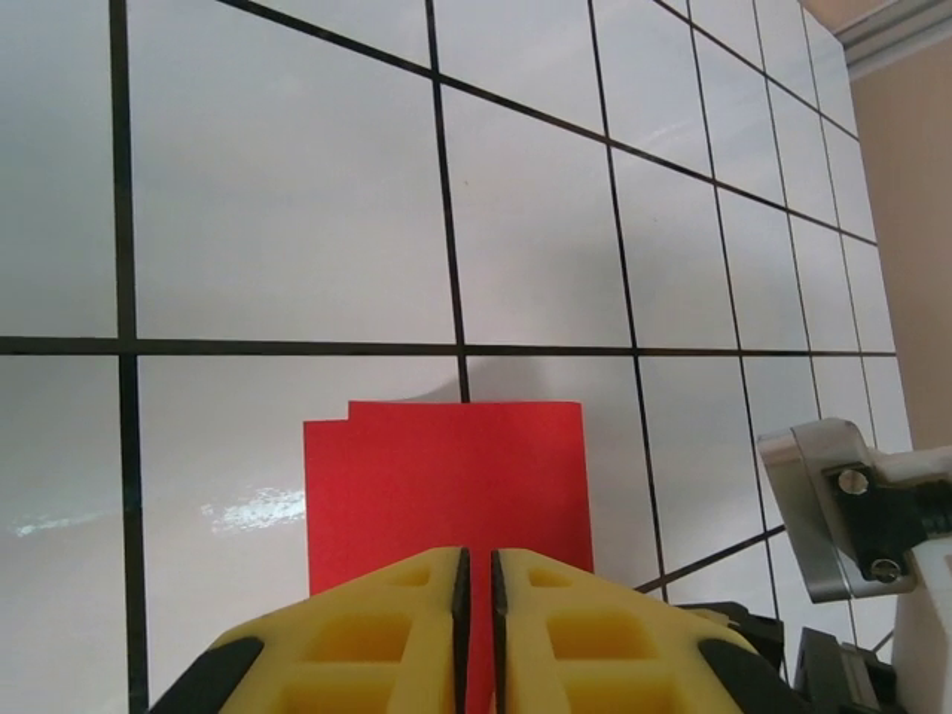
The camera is 15.4 centimeters above the countertop.
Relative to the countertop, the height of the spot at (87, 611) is 0.0 centimeters.
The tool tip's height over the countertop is 7.9 centimeters.
